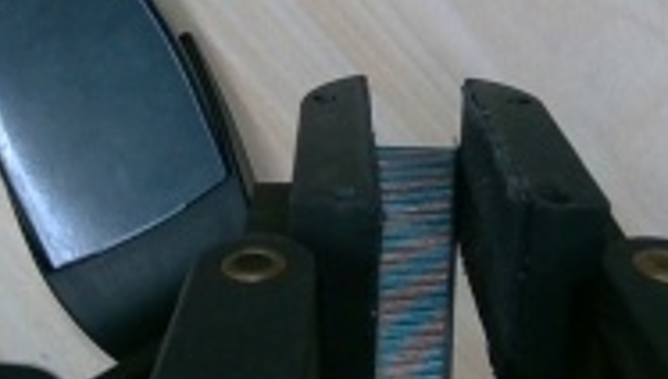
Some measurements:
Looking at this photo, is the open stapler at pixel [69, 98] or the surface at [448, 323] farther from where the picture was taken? open stapler at pixel [69, 98]
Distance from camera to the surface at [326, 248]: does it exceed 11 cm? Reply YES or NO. NO
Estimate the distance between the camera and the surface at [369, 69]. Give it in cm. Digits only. 17.8
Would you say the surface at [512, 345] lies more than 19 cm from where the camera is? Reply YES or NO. NO
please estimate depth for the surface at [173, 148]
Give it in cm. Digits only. 16.4
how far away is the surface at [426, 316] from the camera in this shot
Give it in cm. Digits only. 10.2
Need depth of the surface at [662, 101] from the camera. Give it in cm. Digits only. 17.1
